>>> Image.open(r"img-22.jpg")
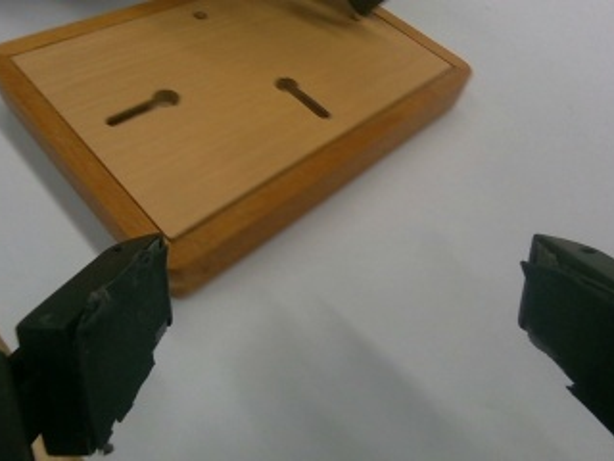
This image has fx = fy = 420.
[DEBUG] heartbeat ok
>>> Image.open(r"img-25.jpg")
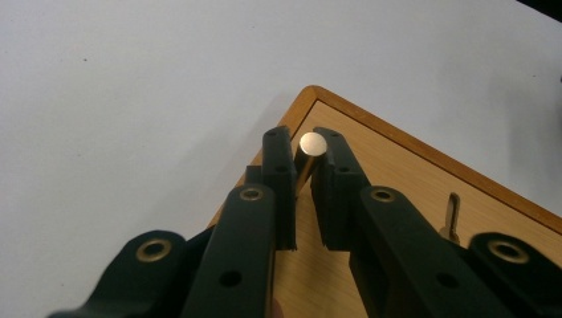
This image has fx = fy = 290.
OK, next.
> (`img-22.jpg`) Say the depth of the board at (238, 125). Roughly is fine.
Approximately 15 centimetres
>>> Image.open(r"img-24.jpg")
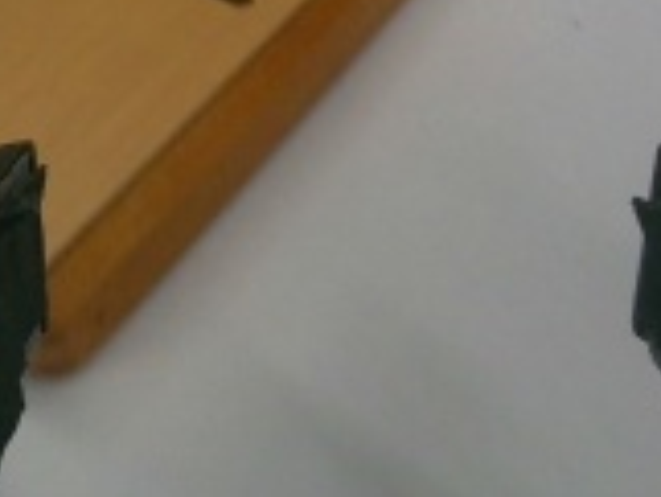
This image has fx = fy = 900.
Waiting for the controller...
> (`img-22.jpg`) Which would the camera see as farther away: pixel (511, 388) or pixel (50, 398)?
Pixel (511, 388)
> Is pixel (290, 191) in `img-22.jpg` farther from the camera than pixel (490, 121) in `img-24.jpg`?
No
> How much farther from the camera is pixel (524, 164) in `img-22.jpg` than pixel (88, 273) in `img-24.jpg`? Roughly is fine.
4 centimetres
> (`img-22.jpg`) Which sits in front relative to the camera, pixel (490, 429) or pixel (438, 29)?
Pixel (490, 429)
